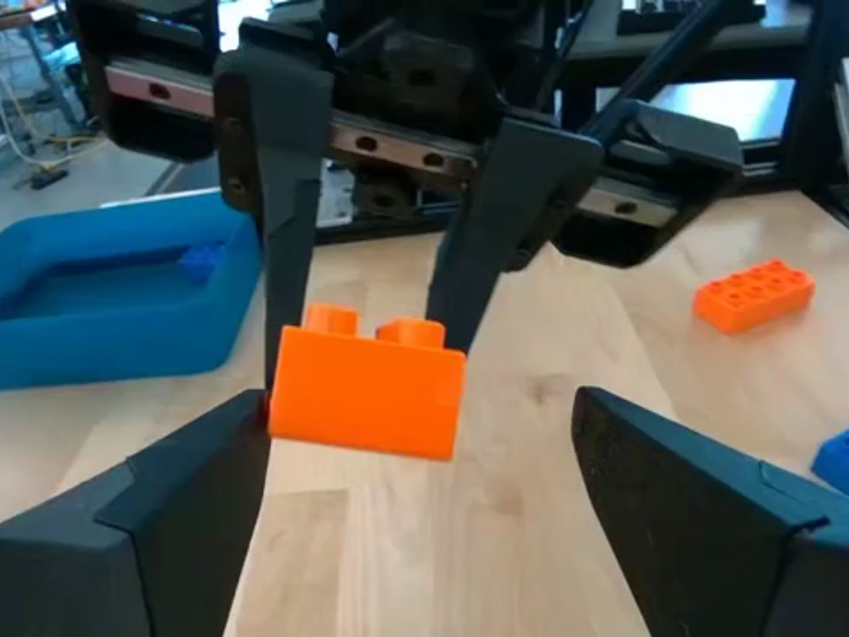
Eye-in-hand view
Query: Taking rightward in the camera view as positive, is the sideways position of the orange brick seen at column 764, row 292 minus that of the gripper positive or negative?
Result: positive
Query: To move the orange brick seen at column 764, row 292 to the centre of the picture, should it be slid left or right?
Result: left
